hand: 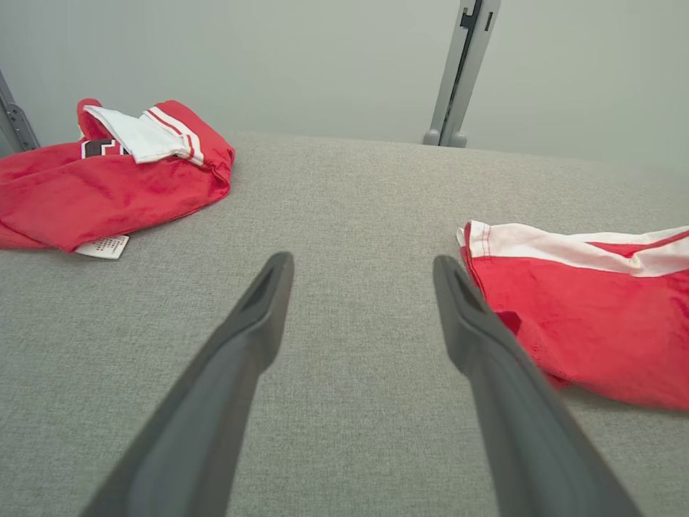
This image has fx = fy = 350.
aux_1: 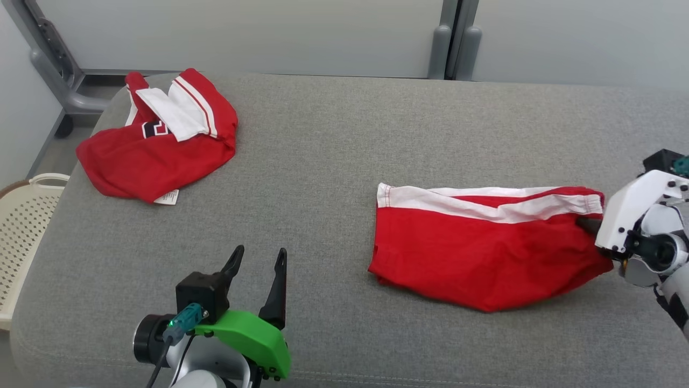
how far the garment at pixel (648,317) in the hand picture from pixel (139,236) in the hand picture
429 mm

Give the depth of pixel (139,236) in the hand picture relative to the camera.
308 mm

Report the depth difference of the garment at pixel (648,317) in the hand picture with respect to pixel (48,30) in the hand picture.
-404 mm

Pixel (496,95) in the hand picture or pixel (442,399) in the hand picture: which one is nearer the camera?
pixel (442,399) in the hand picture

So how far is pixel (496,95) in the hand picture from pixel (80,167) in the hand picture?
826 mm

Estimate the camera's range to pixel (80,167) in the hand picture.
316 mm

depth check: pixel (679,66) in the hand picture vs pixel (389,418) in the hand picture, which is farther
pixel (679,66) in the hand picture

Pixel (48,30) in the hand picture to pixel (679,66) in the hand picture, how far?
1368 mm

